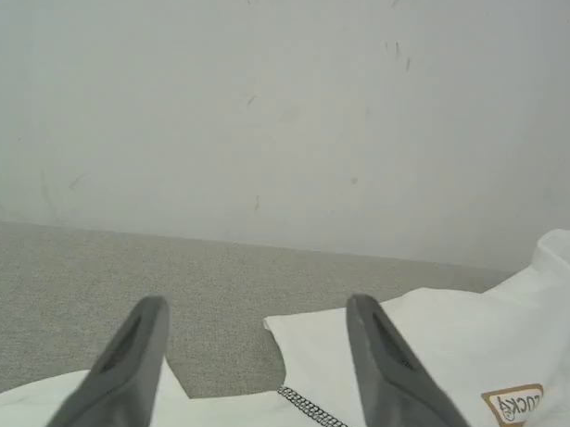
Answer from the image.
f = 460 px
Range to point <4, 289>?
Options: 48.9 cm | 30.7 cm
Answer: 30.7 cm
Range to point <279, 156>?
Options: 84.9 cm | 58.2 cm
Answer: 58.2 cm
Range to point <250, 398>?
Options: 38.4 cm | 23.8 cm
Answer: 23.8 cm
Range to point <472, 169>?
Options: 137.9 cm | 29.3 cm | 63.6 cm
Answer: 63.6 cm
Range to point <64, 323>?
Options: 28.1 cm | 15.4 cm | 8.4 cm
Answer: 28.1 cm
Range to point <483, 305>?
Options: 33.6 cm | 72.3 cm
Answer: 33.6 cm
